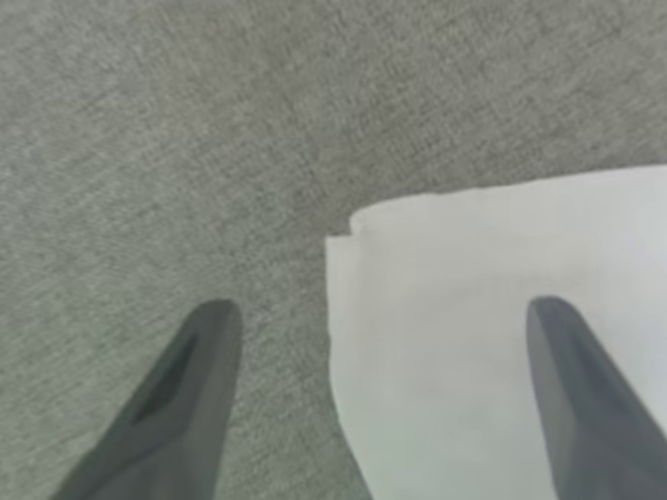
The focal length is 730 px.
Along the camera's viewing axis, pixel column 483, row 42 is 12.6cm out.
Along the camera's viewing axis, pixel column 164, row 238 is 12.9cm out.
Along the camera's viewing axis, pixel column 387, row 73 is 12.8cm out.
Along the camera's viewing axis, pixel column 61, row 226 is 13.1cm out.
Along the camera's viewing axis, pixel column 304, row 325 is 12.6cm out.
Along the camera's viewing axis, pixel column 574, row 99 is 12.4cm out.
